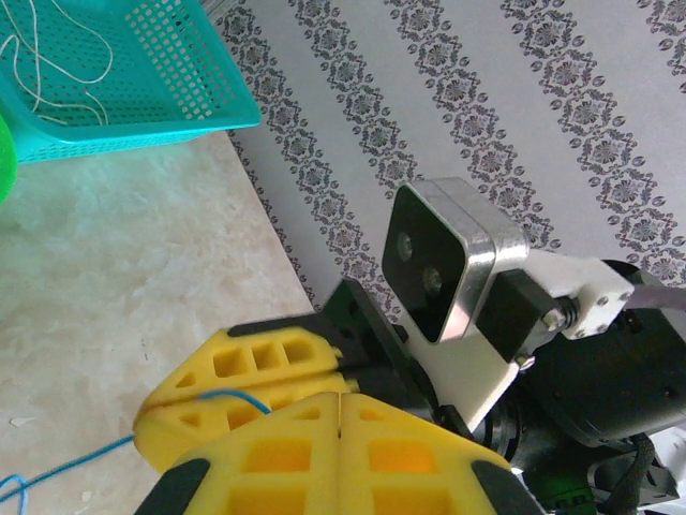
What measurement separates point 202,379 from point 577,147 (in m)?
0.616

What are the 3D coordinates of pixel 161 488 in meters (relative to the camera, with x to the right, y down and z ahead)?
(-0.024, 0.031, 0.057)

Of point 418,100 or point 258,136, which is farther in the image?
point 258,136

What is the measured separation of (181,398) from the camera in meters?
0.125

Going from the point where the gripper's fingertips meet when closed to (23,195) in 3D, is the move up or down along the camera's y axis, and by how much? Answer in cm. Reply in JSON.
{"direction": "up", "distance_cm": 9.0}

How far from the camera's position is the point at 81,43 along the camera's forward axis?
1.591ft

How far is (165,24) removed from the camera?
0.557m

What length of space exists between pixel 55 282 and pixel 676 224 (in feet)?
2.358

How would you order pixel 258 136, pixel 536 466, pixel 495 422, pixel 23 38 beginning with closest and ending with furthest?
pixel 495 422, pixel 536 466, pixel 23 38, pixel 258 136

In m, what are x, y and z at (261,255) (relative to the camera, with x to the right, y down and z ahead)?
(-0.111, -0.008, 0.625)

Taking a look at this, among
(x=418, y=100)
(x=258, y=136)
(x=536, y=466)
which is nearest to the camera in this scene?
(x=536, y=466)

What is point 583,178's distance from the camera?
22.95 inches

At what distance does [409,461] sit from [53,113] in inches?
18.91

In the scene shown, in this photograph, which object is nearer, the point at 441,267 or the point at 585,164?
the point at 441,267

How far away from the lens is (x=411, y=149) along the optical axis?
665mm

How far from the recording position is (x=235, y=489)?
59 mm

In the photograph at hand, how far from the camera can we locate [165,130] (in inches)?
15.25

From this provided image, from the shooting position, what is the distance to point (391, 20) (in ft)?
2.101

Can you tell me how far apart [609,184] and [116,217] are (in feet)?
2.035

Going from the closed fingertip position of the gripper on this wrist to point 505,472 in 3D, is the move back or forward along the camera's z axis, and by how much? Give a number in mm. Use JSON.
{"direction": "back", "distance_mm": 32}

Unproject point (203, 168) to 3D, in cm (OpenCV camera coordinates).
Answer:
(-18.7, -12.9, 59.3)

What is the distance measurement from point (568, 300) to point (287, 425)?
85 millimetres

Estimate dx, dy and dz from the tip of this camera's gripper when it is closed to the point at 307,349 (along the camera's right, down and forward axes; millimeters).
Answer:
(-11, -3, 56)

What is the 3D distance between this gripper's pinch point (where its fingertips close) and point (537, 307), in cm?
5.8

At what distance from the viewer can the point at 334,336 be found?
15.8cm

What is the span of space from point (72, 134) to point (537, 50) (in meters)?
0.578

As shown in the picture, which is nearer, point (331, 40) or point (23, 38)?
point (23, 38)
